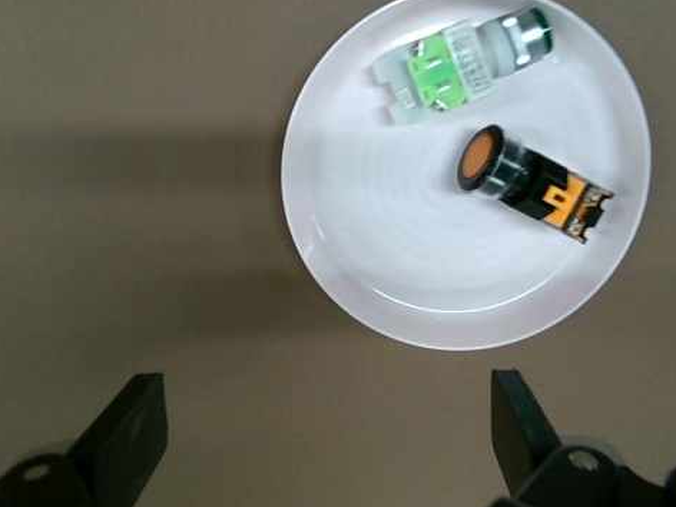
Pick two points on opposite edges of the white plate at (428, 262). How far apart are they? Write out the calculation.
Actual span ≈ 18.4 cm
Edges: (282, 166), (649, 166)
Span in pixels = 649 - 282 = 367 px
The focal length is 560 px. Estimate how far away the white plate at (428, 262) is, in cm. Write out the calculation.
Distance = focal length · actual span / span in pixels = 560 · 18.4 / 367 = 28.1 cm
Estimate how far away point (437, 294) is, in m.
0.300
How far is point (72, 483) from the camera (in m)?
0.100
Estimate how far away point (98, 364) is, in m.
0.302
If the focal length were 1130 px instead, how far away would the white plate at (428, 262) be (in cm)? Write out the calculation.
Distance = focal length · actual span / span in pixels = 1130 · 18.4 / 367 = 56.7 cm
